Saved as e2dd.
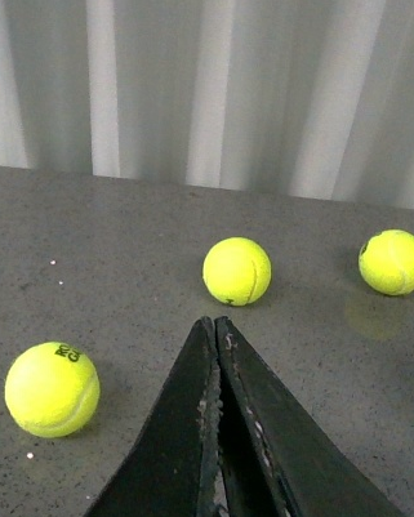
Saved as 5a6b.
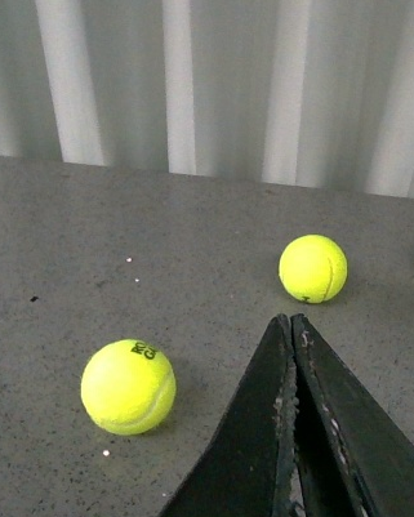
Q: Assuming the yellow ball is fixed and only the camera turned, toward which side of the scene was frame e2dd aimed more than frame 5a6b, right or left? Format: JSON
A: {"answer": "right"}
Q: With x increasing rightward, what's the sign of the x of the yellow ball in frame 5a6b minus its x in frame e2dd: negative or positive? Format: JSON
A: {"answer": "positive"}
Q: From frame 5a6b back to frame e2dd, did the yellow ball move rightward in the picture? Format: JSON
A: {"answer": "no"}
